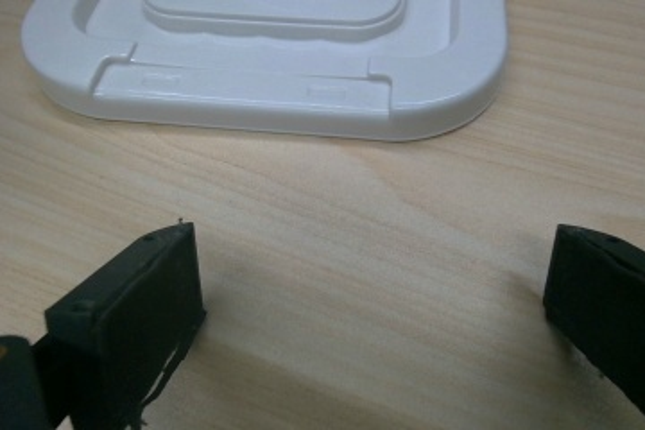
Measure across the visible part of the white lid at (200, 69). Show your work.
Physical size: about 14.8 cm
Endpoints: (34, 69), (502, 69)
Size in the image = 502 - 34 = 468 px
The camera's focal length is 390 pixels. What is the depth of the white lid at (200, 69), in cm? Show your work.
Distance = focal length * physical size / size in the image = 390 * 14.8 / 468 = 12.3 cm
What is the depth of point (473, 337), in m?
0.096
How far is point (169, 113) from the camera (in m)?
0.123
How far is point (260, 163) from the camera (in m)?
0.121
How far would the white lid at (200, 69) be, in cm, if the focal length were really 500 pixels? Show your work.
Distance = focal length * physical size / size in the image = 500 * 14.8 / 468 = 15.8 cm
